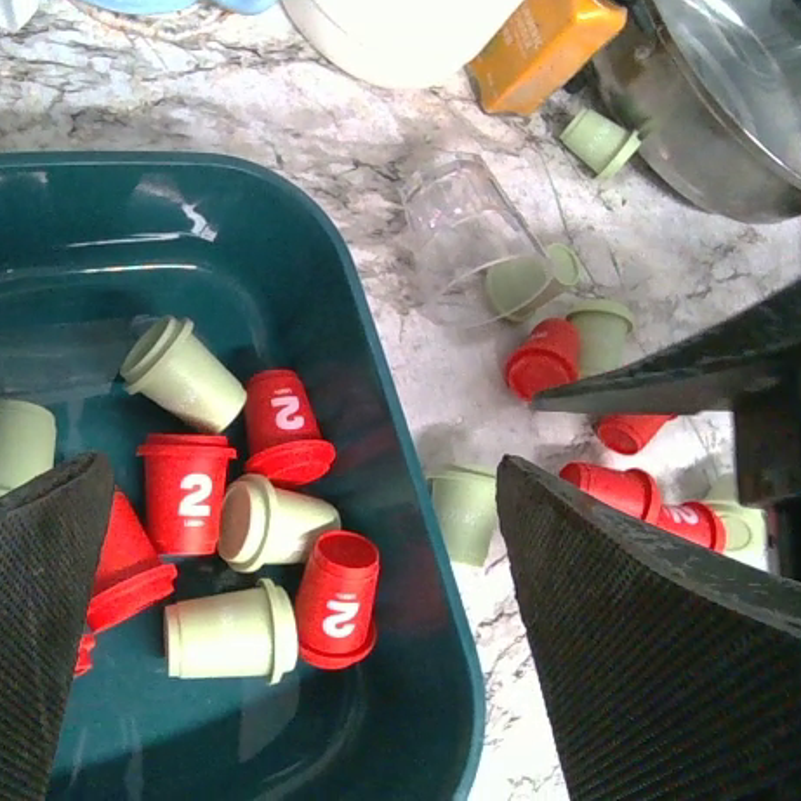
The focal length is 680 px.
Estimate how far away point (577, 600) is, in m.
0.102
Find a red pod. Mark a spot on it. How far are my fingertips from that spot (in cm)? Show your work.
Where the fingertips would meet: at (280, 468), depth ≈ 15.0 cm
Red pod: at (334, 602), depth ≈ 23.8 cm
Forward = object depth - fingertip depth = 23.8 - 15.0 = 8.8 cm
Right of the fingertips ≈ 1.5 cm
Down from the fingertips ≈ 5.8 cm
Distance = √(forward² + right² + down²) = √(8.8² + 1.5² + 5.8²) = 10.6 cm
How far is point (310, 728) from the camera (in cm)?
25.8
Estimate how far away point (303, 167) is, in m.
0.349
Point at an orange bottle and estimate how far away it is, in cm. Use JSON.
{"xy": [574, 11], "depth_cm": 35.0}
